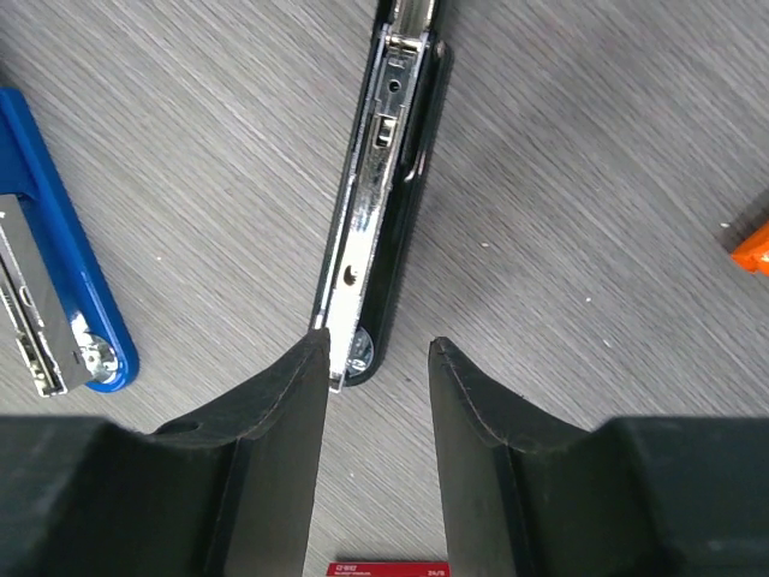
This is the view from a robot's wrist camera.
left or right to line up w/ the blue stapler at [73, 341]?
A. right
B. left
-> B
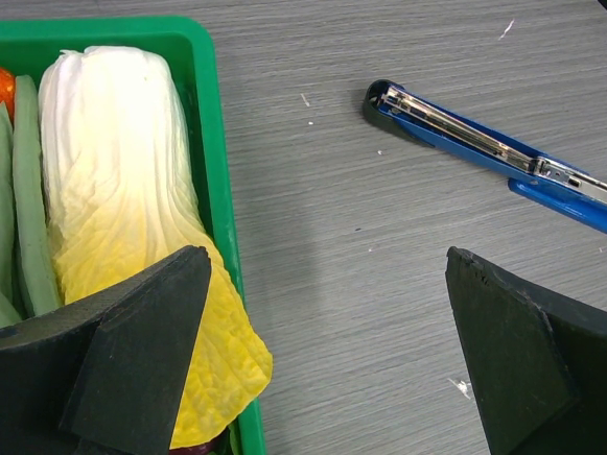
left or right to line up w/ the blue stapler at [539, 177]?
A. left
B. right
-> B
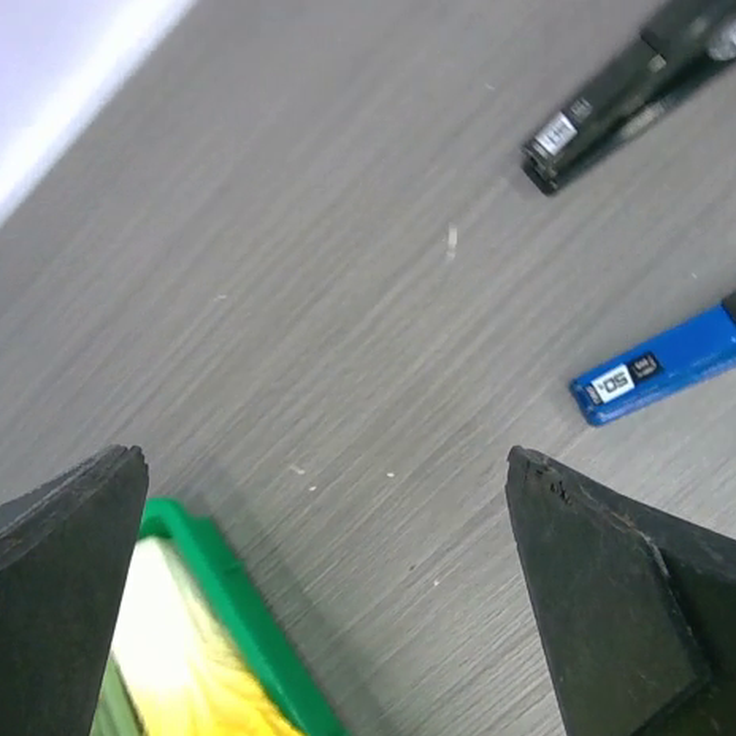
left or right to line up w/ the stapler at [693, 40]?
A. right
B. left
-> A
